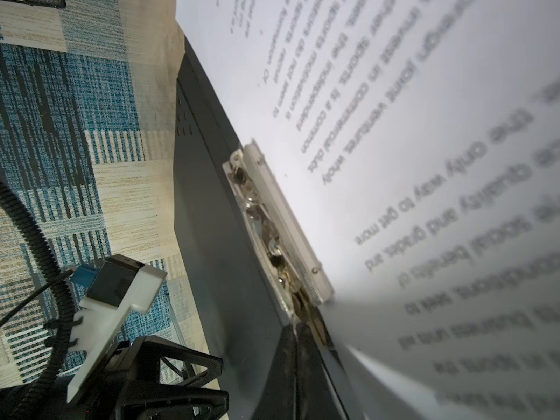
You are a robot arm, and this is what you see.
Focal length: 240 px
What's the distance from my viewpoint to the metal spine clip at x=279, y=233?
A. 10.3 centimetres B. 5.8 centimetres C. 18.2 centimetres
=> A
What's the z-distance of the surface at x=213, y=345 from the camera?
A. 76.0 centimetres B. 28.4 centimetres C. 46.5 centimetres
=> B
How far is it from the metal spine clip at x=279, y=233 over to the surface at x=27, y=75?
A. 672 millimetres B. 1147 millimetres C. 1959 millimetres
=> A
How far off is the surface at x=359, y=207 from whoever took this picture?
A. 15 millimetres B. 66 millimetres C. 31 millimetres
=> B
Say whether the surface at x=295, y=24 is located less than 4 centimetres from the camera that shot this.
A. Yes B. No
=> B
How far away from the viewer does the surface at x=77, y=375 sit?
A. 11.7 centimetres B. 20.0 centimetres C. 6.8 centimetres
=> B
